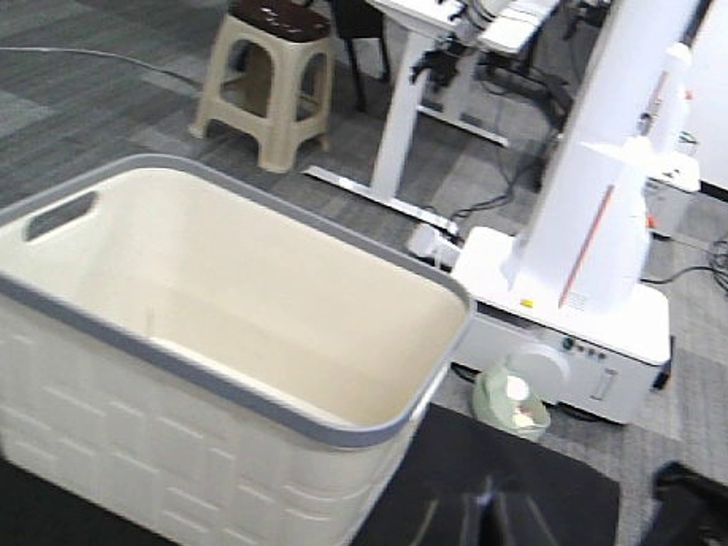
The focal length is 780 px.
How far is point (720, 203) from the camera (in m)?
3.946
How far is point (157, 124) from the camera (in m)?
2.908
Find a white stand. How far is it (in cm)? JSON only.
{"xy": [586, 272], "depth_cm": 200.6}
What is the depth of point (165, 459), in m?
0.605
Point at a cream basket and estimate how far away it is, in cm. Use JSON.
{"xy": [213, 461], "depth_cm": 58.8}
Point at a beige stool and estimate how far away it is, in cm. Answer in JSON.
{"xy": [278, 62], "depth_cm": 266.9}
